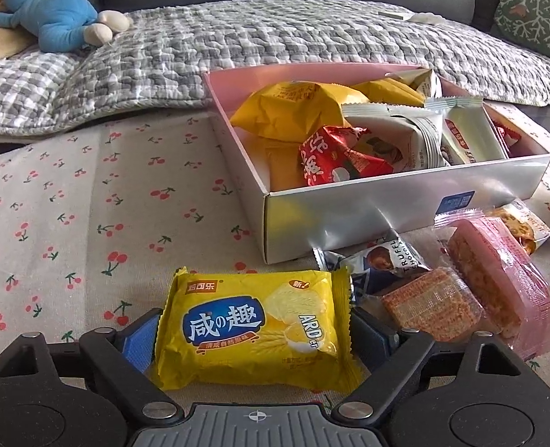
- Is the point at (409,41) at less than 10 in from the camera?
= No
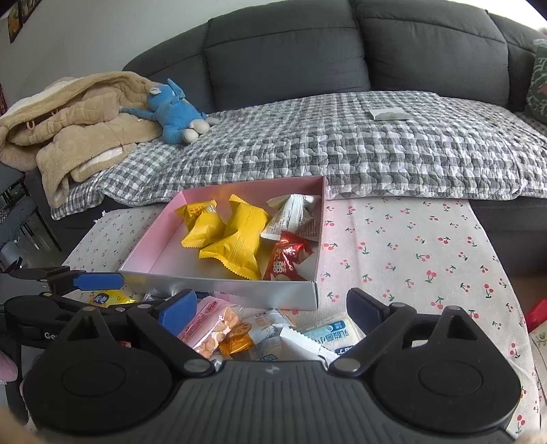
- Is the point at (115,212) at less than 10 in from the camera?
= No
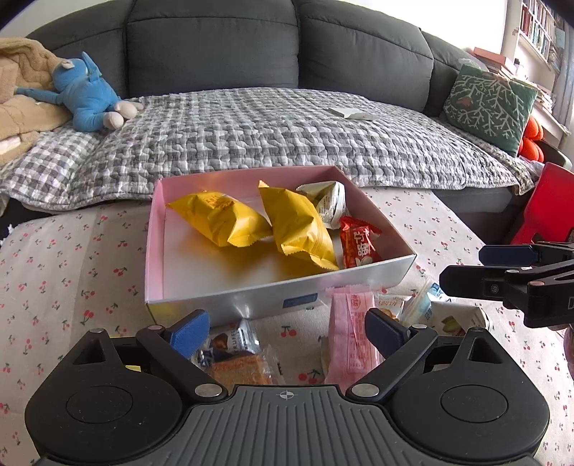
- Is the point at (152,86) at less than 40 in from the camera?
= Yes
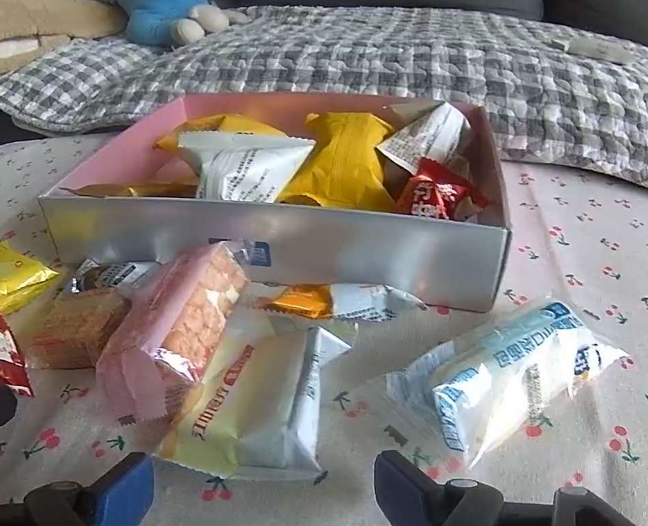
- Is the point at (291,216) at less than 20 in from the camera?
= Yes
